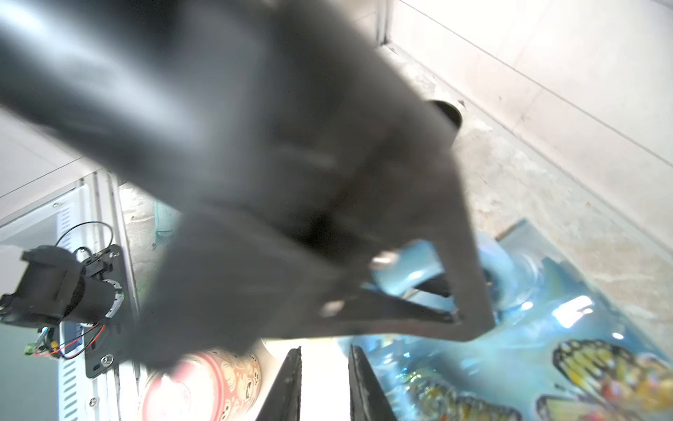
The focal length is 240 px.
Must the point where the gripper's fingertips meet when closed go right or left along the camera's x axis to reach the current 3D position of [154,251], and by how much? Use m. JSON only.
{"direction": "left", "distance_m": 0.313}

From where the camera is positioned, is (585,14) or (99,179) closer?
(585,14)

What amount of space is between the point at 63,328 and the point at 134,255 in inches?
5.33

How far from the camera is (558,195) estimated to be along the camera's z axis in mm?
383

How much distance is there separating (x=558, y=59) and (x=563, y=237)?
253mm

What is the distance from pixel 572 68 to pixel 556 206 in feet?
0.629

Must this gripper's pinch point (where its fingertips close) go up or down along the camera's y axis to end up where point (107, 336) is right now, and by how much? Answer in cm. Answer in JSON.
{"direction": "down", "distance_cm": 10.9}

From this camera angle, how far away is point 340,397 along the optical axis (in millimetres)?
306

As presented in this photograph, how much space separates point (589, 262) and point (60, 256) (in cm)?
75.4

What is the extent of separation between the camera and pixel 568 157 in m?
0.406

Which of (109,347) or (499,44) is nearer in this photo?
(109,347)

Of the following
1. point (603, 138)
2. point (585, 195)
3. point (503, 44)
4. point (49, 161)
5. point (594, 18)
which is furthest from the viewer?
point (49, 161)

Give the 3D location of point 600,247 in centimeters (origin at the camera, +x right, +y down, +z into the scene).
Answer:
(40.4, 2.6, 34.4)

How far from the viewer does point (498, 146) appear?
1.427ft

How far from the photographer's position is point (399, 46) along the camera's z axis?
2.019 feet

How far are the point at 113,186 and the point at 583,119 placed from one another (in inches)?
34.48

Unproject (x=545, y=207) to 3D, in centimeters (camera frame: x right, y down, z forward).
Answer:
(35.5, -3.0, 37.8)

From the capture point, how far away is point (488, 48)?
436 mm

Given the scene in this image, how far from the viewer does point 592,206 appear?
37.1 cm

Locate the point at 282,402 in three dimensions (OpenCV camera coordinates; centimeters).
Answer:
(-1.2, 4.6, 6.6)

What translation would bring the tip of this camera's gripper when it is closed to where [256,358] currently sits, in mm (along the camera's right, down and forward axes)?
(-96, 125, 243)

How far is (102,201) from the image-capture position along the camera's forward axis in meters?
0.497

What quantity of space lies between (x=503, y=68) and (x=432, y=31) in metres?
0.178

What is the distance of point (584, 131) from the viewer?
37.1 cm

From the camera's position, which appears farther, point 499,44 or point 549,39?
point 499,44

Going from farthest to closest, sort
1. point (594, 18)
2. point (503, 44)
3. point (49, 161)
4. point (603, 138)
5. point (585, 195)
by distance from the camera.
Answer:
1. point (49, 161)
2. point (503, 44)
3. point (585, 195)
4. point (603, 138)
5. point (594, 18)

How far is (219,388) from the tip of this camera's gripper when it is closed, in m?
0.189
